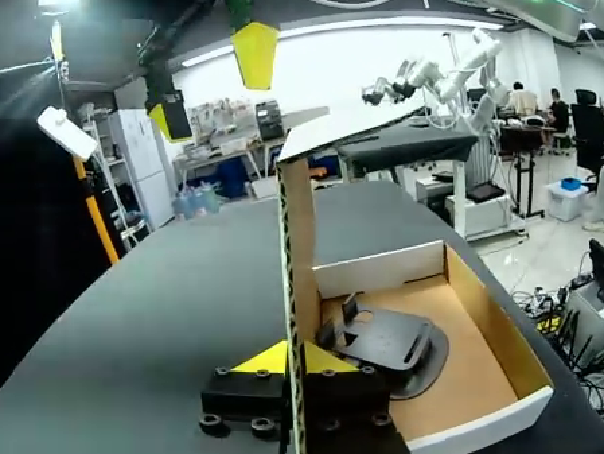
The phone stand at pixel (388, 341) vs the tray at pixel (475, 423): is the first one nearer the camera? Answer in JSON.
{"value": false}

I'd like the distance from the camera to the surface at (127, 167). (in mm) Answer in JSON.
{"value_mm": 3426}

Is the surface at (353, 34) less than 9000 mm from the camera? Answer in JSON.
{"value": true}

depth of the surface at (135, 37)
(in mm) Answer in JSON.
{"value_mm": 3050}

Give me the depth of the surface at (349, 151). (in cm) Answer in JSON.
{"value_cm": 134.4}

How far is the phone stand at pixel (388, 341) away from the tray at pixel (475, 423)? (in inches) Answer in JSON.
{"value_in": 3.8}

